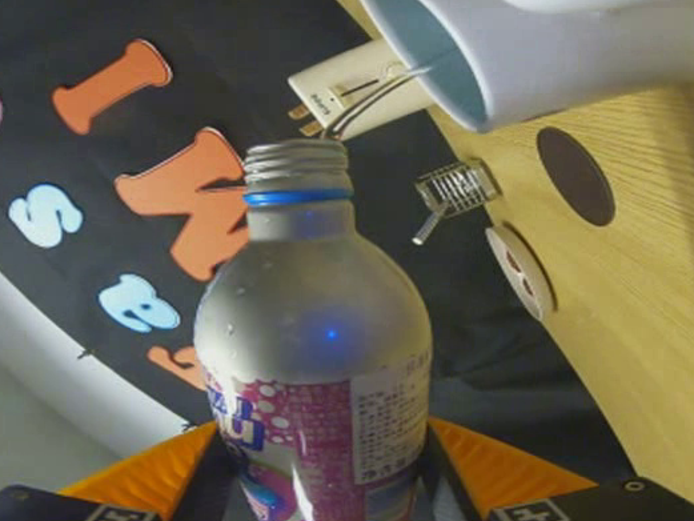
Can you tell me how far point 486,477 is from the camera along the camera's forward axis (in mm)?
96

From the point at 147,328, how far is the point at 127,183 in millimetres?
528

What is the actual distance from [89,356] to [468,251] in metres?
1.319

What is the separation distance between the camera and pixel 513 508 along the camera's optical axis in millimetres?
75

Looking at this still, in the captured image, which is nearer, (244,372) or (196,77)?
(244,372)

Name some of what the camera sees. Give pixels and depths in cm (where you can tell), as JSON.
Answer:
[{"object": "dark round coaster", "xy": [576, 173]}, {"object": "bottle", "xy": [312, 360], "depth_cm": 9.3}]

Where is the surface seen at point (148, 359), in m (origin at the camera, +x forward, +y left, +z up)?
(1.268, 0.634, -0.364)

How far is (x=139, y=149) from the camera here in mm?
867

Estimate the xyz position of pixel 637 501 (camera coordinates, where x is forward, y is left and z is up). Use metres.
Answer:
(0.066, -0.067, -0.060)

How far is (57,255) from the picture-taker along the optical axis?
3.311ft

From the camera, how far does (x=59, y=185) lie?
89.2 cm

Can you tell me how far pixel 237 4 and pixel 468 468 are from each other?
90.9 cm

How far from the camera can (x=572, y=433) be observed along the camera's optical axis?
1057 millimetres

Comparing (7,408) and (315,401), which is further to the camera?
(7,408)

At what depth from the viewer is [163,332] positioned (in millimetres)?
1199

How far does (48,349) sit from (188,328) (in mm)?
668

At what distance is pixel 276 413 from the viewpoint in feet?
0.314
